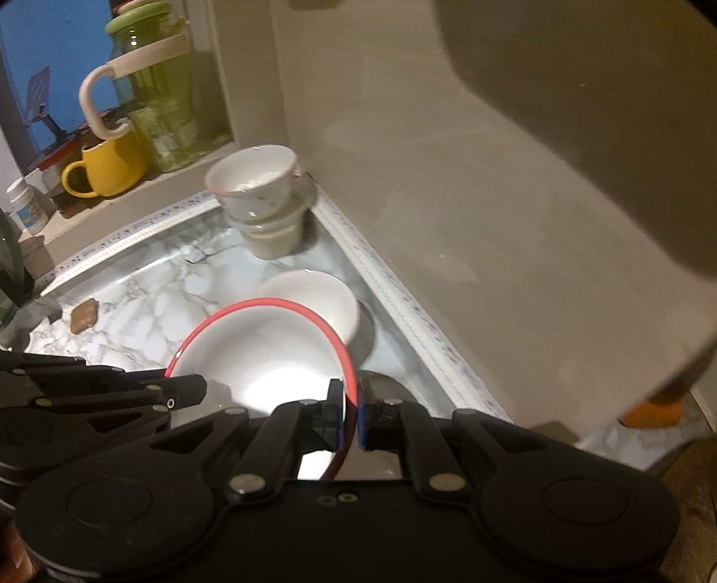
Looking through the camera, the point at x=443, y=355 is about 280 mm away.
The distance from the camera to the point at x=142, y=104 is 324 mm.
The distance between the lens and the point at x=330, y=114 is 307 mm.
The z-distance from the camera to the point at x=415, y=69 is 172 mm.
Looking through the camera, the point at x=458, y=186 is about 190 mm away.
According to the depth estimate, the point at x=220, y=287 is 420 mm from the camera.
